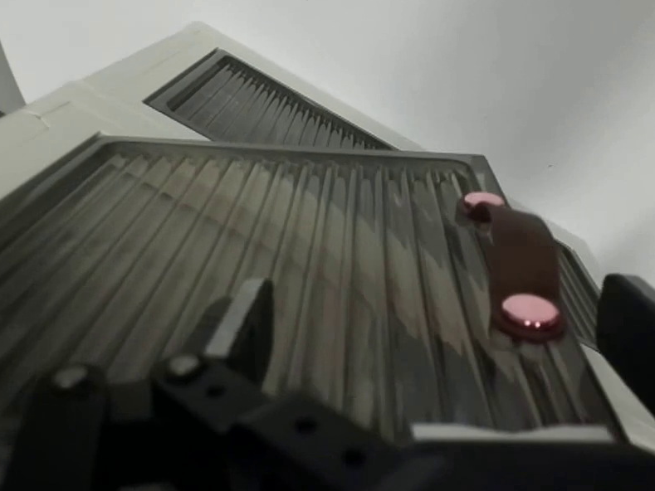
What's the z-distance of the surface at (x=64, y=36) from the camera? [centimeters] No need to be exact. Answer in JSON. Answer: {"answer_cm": 63}
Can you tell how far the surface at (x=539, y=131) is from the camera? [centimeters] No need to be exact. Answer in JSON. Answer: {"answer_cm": 62}
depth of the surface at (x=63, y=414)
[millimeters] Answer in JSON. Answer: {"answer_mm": 98}
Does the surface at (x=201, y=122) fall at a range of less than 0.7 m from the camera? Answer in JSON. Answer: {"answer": true}
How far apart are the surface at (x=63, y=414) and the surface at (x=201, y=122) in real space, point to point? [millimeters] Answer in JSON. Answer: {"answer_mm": 350}
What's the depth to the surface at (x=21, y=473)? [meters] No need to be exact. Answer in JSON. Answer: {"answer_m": 0.09}
